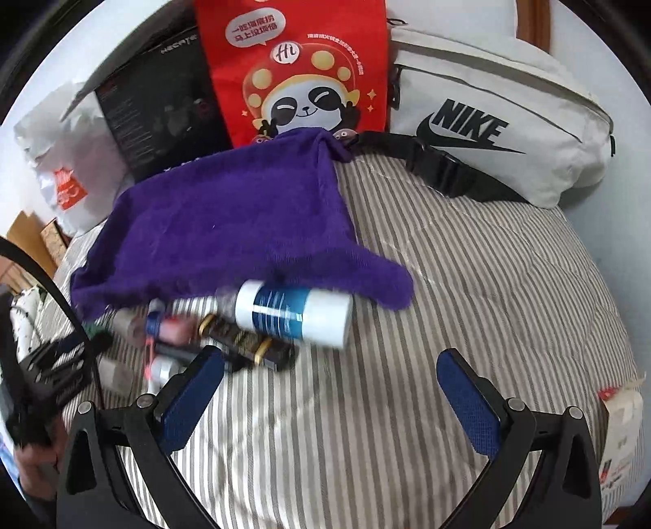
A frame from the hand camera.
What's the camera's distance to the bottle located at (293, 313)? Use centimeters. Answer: It's roughly 15.1 cm from the lens.
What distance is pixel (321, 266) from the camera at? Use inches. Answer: It's 7.0 in away.
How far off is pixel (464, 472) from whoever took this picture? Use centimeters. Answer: It's 10.7 cm away.
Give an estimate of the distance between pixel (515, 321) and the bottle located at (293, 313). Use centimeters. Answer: About 17.7 cm apart.
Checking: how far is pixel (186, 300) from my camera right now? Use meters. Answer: It's about 0.203 m away.
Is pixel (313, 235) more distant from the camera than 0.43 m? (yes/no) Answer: no
